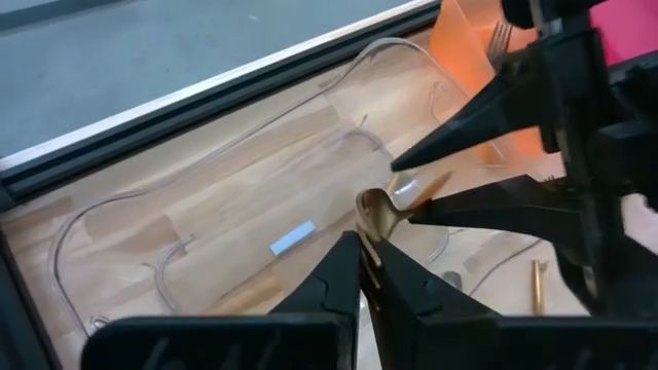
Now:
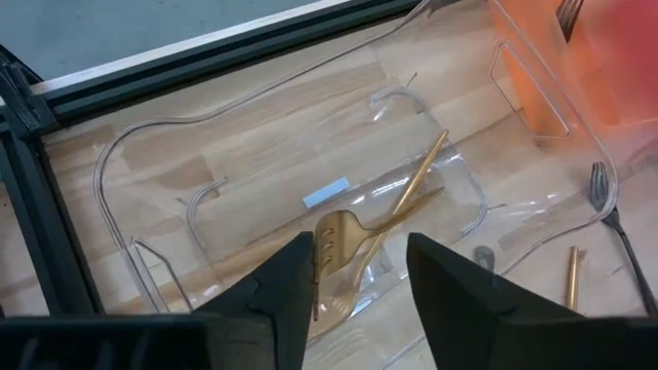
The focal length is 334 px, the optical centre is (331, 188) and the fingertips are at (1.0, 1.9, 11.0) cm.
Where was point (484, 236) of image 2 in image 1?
[450, 261]
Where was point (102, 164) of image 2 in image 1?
[61, 238]
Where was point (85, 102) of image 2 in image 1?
[42, 177]
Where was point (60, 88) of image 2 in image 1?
[15, 166]
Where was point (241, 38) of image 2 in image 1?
[200, 97]
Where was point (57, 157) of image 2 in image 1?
[14, 234]
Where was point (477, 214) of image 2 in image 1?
[441, 240]
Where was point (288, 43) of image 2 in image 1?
[245, 98]
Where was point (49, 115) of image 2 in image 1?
[4, 196]
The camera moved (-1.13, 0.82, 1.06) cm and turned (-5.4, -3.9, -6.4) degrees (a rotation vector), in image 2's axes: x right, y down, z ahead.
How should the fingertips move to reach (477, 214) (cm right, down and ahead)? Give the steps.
In image 1: (441, 240)
Lens distortion: small
Without the rotation = (441, 240) rotated by (5.4, 3.9, 6.4) degrees = (460, 222)
Disparity in x = 460 - 477 = -17 px
Pixels from centre = 460 - 331 = 129 px
Depth = (focal length * move right - pixels from centre * move ahead) / disparity = (334 * (-1.13) - 129 * 1.06) / (-17) = (-377.42 - 136.74) / (-17) = -514.16 / (-17) = 30.2 cm
Right of the camera = (x - centre x) * depth / focal length = (477 - 331) * 30.2 / 334 = 13.2 cm
Down from the camera = (y - centre y) * depth / focal length = (214 - 188) * 30.2 / 334 = 2.4 cm
From the fingertips = (right, down, depth) - fingertips = (13.2, 2.4, 30.2) - (1.0, 1.9, 11.0) = (12.2, 0.5, 19.2) cm
Would the fingertips close on that exact spot? no
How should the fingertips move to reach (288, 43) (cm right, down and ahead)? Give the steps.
In image 1: (245, 98)
Lens distortion: small
Without the rotation = (245, 98) rotated by (5.4, 3.9, 6.4) degrees = (279, 57)
Disparity in y = 57 - 43 = 14 px
Pixels from centre = 57 - 188 = -131 px
Depth = (focal length * move down - pixels from centre * move ahead) / disparity = (334 * 0.82 - (-131) * 1.06) / 14 = (273.88 - (-138.86)) / 14 = 412.74 / 14 = 29.5 cm
Right of the camera = (x - centre x) * depth / focal length = (288 - 331) * 29.5 / 334 = -3.8 cm
Down from the camera = (y - centre y) * depth / focal length = (43 - 188) * 29.5 / 334 = -12.8 cm
From the fingertips = (right, down, depth) - fingertips = (-3.8, -12.8, 29.5) - (1.0, 1.9, 11.0) = (-4.8, -14.7, 18.5) cm
Would the fingertips close on that exact spot? no
